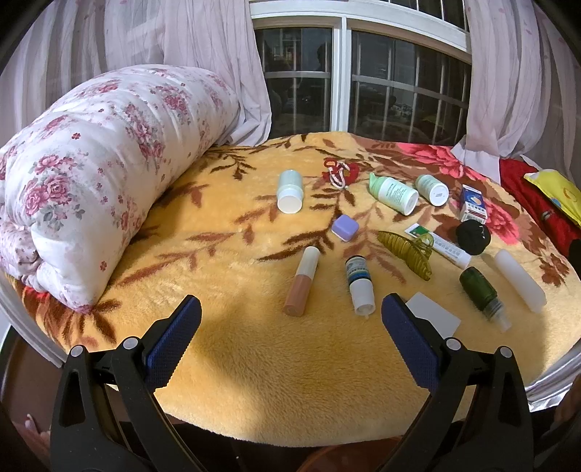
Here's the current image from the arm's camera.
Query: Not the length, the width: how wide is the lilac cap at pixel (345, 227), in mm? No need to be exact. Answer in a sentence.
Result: Measured across, the lilac cap at pixel (345, 227) comes to 31 millimeters.
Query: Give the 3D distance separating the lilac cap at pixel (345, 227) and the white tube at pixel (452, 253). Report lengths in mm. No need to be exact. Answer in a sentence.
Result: The Euclidean distance from the lilac cap at pixel (345, 227) to the white tube at pixel (452, 253) measures 160 millimeters.
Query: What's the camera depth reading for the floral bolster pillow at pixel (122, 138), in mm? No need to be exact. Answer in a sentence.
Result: The floral bolster pillow at pixel (122, 138) appears at a camera distance of 191 millimeters.
